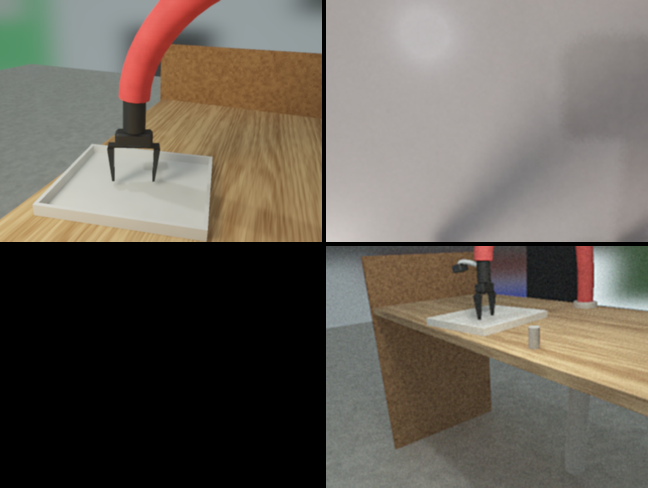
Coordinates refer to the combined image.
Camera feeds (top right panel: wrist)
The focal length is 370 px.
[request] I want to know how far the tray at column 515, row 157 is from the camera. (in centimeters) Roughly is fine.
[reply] ~16 centimeters
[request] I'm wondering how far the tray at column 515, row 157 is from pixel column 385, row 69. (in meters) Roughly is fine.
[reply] ~0.06 meters
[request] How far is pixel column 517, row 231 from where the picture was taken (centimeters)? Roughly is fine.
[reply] ~16 centimeters
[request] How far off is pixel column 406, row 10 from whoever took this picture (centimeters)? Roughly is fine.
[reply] ~15 centimeters
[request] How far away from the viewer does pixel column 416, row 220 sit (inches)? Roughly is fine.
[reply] ~6 inches
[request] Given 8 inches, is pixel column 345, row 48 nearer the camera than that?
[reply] yes
